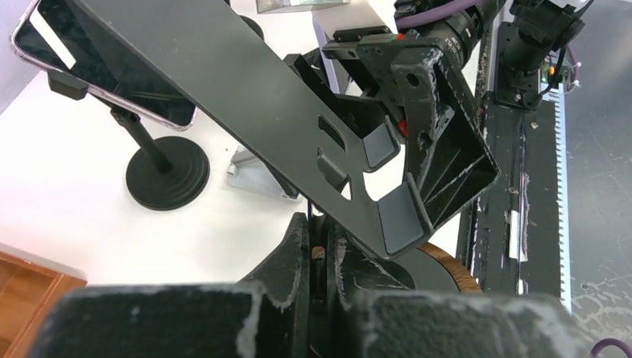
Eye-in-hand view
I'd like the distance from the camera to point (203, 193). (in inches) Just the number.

19.1

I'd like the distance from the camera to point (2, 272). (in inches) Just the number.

16.3

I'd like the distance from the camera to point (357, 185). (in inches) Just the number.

4.3

